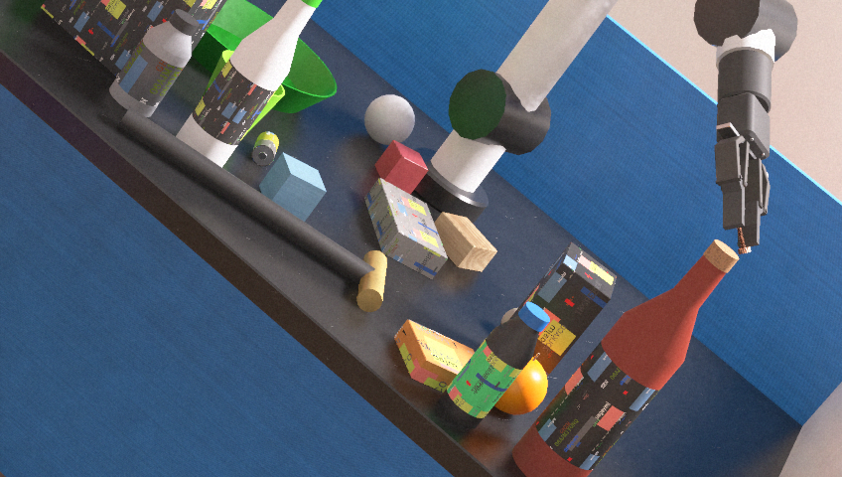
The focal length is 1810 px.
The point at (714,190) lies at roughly 8 ft from the camera.
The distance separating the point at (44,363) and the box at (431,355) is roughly 4 ft.
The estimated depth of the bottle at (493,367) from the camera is 6 ft.
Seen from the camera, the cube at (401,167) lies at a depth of 7 ft.
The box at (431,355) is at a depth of 6 ft.
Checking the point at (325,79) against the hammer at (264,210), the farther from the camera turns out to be the point at (325,79).
